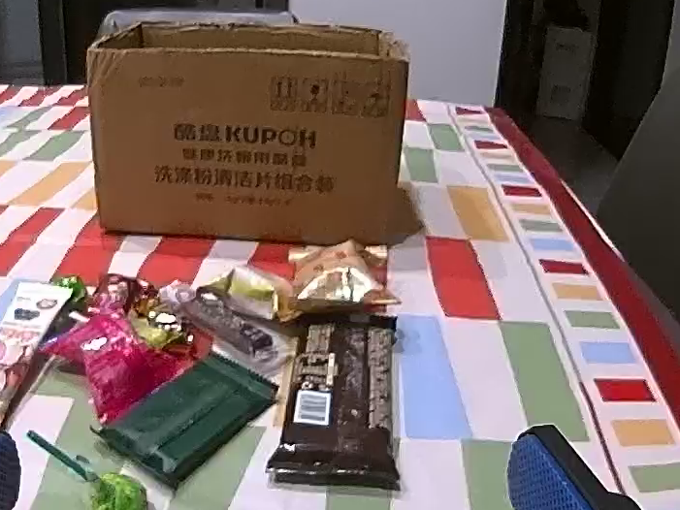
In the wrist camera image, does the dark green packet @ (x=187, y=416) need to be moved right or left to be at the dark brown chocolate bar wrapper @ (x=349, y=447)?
right

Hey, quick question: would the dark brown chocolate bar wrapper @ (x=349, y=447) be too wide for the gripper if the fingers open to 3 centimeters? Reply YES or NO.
YES

